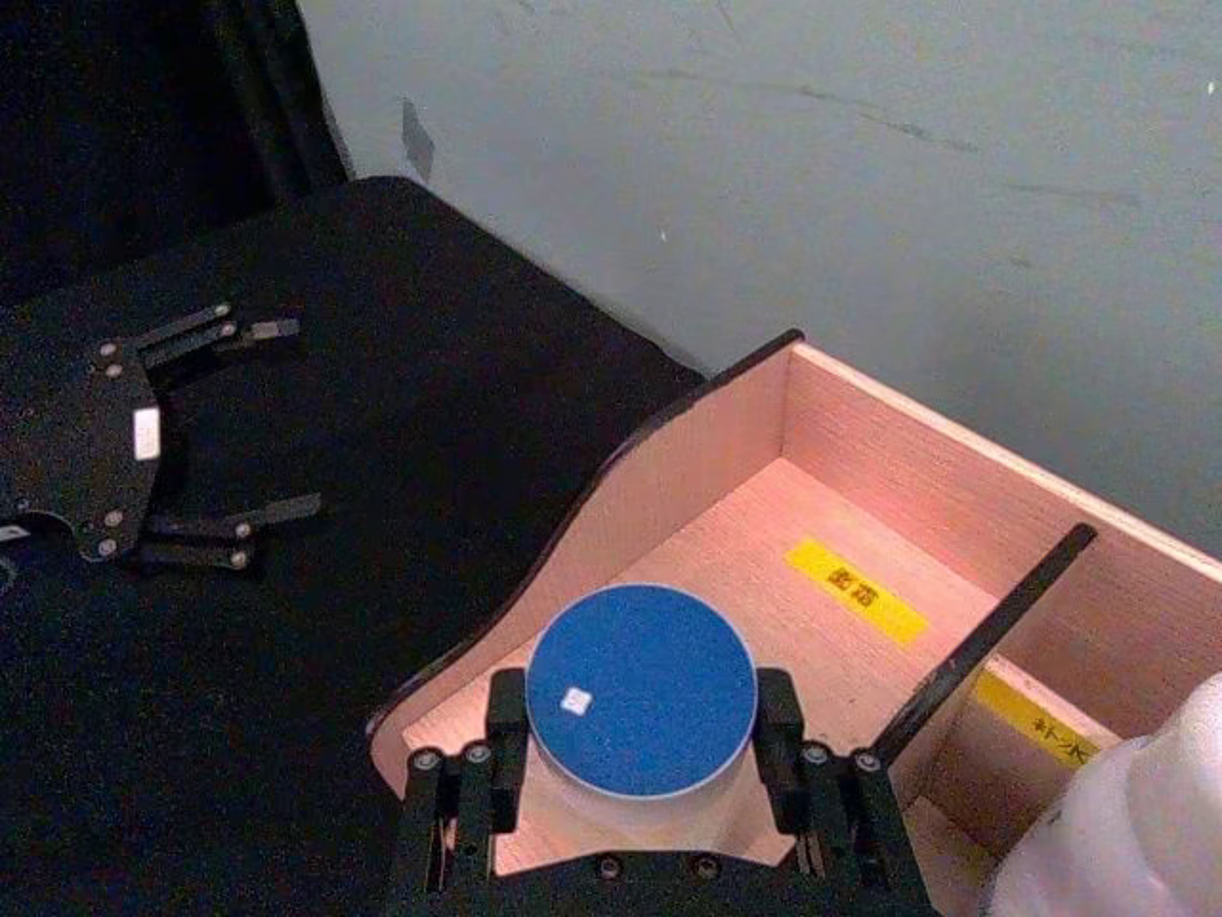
- The blue lid or the dark divider, which one's closer?
- the blue lid
- Am I right that the blue lid is wider than 0.023 m? Reply YES or NO.
- YES
